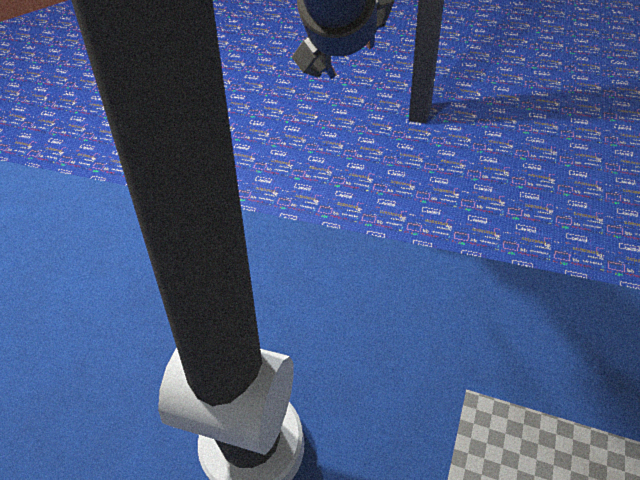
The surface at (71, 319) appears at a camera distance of 73.9 cm.
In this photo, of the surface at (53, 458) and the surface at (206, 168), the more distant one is the surface at (53, 458).
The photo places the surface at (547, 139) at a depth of 200.0 cm.
